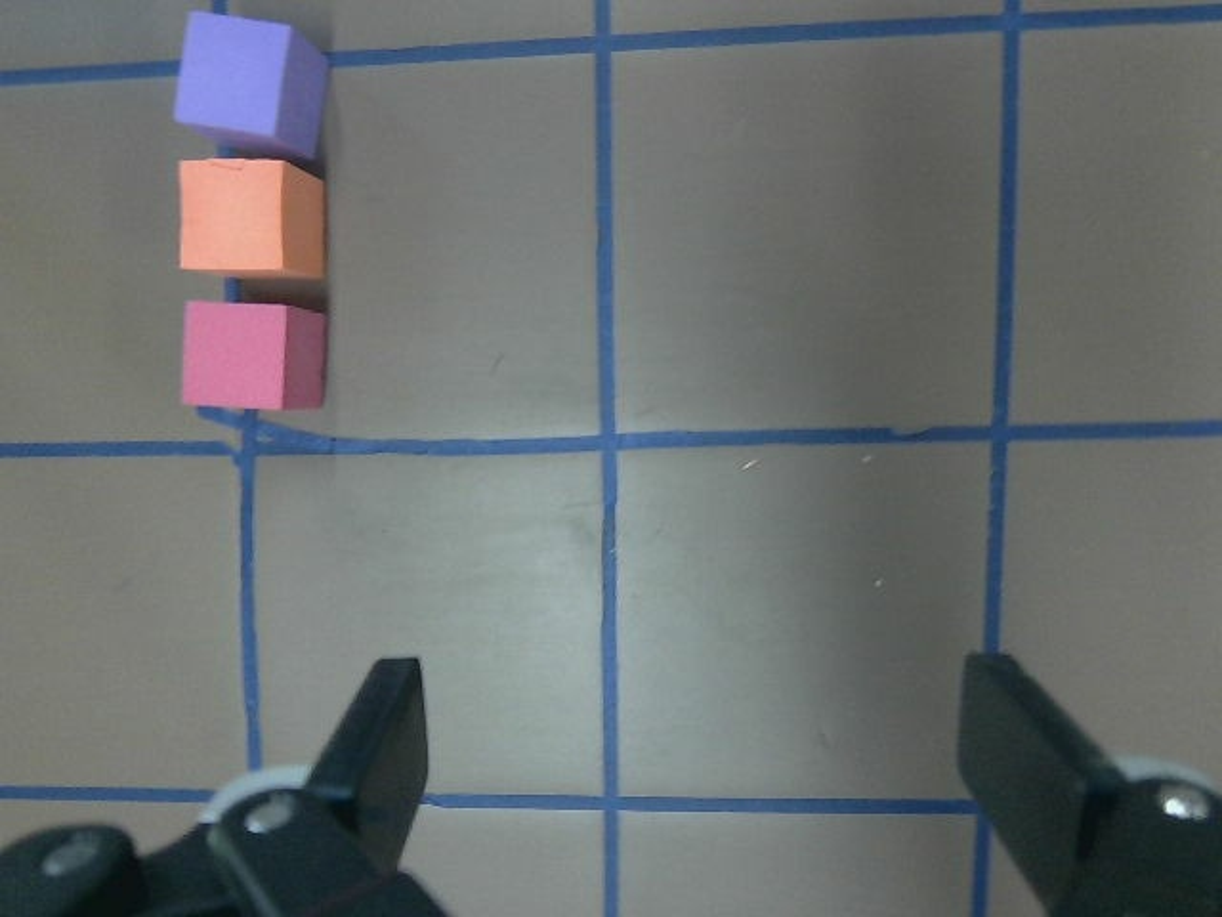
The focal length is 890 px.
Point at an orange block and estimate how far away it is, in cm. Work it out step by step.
Pixel: (252, 211)
Edges: (182, 218), (323, 218)
Size in pixels = 323 − 182 = 141 px
Real size ≈ 7.8 cm
Depth = focal length × real size / size in pixels = 890 × 7.8 / 141 = 49.2 cm
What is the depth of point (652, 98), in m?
0.535
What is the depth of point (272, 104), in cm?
48.9
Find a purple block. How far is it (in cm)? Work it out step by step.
Pixel: (252, 77)
Edges: (181, 76), (322, 96)
Size in pixels = √((322 − 181)² + (96 − 76)²) = 142 px
Real size ≈ 7.7 cm
Depth = focal length × real size / size in pixels = 890 × 7.7 / 142 = 48.3 cm
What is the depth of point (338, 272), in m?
0.560
